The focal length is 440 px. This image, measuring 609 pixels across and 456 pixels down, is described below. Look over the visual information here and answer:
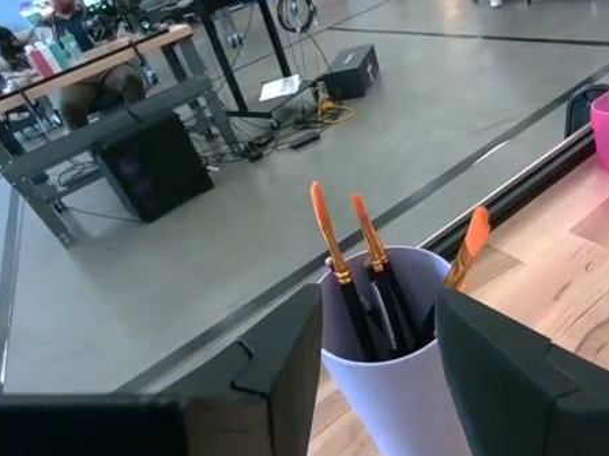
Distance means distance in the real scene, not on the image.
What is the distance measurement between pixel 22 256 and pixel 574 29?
385.8 centimetres

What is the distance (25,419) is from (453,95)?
289.7cm

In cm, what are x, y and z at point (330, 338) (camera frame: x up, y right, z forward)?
(-5.7, 1.4, 22.7)

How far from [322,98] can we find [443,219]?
1.706m

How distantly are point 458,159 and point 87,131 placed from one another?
6.394 ft

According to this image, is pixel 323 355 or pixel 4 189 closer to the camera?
pixel 323 355

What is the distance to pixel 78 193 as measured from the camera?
325.4 centimetres

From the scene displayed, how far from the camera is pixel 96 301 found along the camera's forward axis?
82.94 inches

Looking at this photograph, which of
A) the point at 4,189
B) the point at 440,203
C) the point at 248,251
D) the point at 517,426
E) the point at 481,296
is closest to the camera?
the point at 517,426

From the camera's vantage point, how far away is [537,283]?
0.343 meters

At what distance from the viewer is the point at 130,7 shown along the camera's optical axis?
2.590 meters

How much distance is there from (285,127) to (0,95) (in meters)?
1.579

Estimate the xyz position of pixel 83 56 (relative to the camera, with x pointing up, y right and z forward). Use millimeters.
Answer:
(924, -1181, 2454)

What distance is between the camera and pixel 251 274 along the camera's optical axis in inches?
74.78

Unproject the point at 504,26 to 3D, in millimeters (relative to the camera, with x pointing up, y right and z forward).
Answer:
(1581, 1569, 3320)

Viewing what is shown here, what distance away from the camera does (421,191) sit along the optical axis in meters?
1.966

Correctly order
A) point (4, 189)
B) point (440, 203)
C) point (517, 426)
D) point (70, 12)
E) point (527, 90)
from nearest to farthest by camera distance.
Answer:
point (517, 426)
point (440, 203)
point (527, 90)
point (70, 12)
point (4, 189)

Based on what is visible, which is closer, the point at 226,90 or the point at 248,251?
the point at 248,251

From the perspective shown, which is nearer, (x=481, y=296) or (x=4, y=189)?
(x=481, y=296)

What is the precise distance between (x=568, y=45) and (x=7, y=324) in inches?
139.32

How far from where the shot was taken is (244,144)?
292.2 centimetres

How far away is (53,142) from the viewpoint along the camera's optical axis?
2.446 metres

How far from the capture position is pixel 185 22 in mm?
2782
